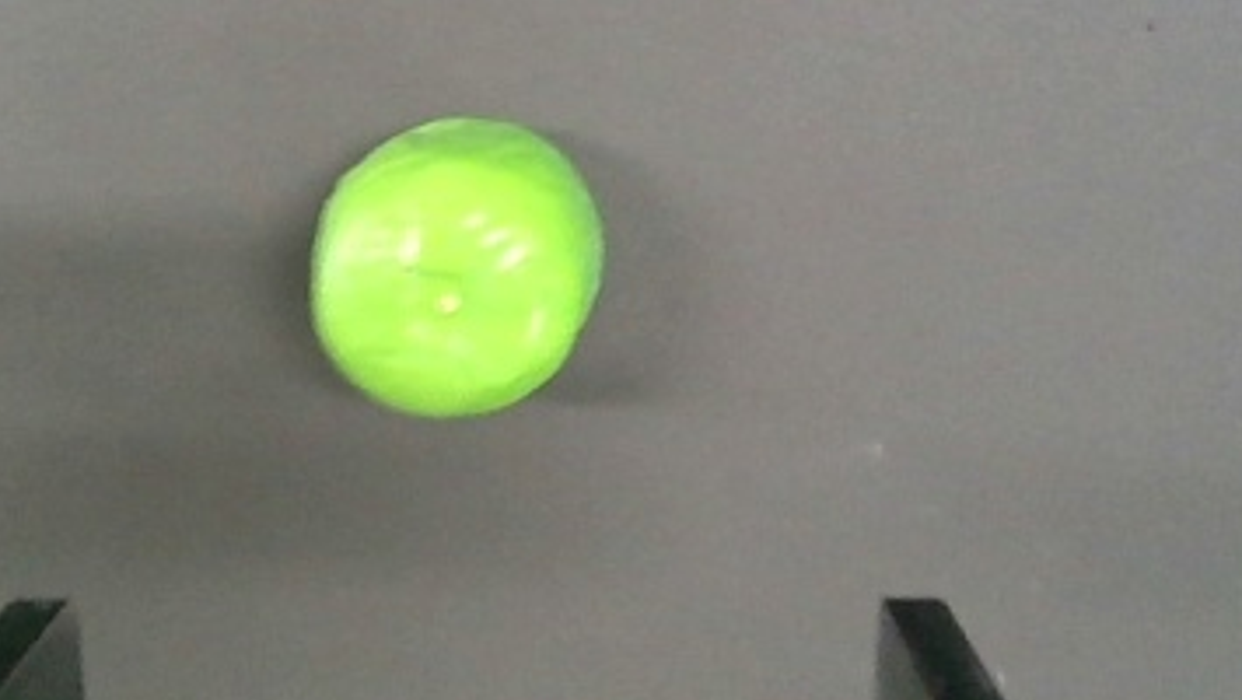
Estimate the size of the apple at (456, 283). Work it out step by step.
Actual size: about 7.5 cm
Edge pixels: (456, 120), (456, 418)
Size in the image = 418 - 120 = 298 px
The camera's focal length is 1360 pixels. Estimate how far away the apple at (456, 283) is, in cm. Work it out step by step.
Depth = focal length * actual size / size in the image = 1360 * 7.5 / 298 = 34.2 cm
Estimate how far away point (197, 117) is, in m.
0.385
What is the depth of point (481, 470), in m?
0.404
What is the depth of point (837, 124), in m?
0.384
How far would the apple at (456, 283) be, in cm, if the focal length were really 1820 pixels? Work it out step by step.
Depth = focal length * actual size / size in the image = 1820 * 7.5 / 298 = 45.8 cm
